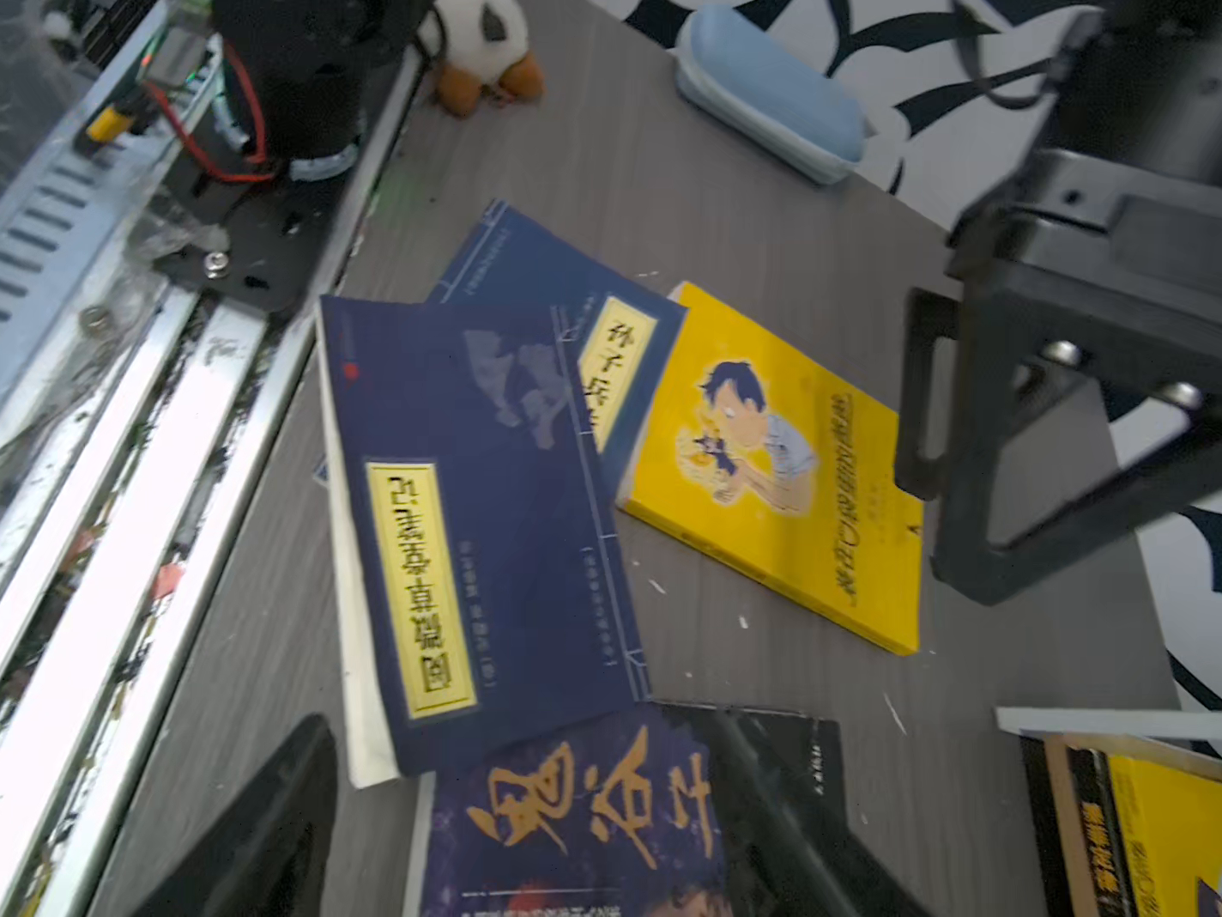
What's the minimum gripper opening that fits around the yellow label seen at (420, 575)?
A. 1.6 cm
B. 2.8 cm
B. 2.8 cm
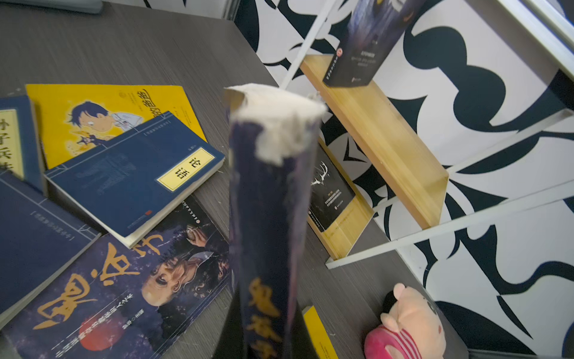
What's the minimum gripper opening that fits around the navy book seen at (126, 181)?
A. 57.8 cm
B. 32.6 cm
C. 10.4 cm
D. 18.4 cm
D. 18.4 cm
